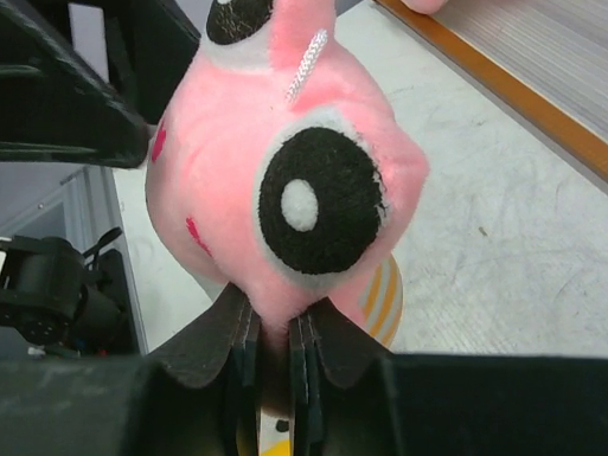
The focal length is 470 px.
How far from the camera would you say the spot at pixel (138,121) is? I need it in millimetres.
119 mm from the camera.
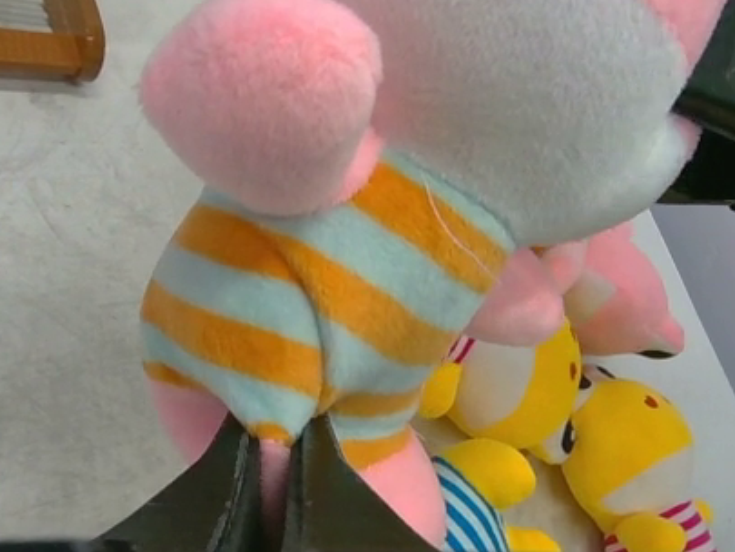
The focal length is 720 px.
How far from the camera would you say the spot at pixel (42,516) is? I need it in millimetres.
296 mm from the camera.
